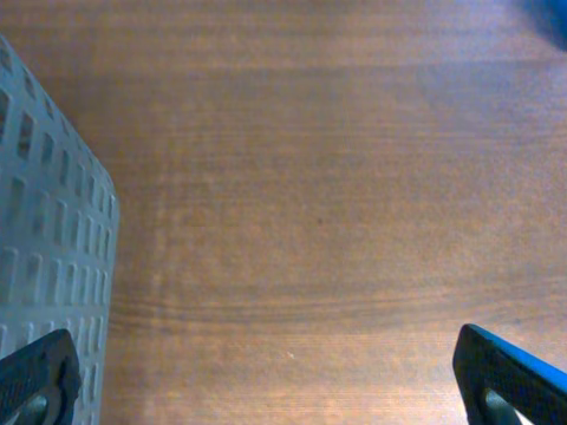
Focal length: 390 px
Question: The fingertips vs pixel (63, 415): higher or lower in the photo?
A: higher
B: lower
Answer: A

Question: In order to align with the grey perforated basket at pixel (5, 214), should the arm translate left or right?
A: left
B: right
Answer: A

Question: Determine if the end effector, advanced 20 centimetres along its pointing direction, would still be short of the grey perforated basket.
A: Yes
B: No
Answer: B

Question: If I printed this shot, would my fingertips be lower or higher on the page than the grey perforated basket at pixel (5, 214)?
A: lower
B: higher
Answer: A

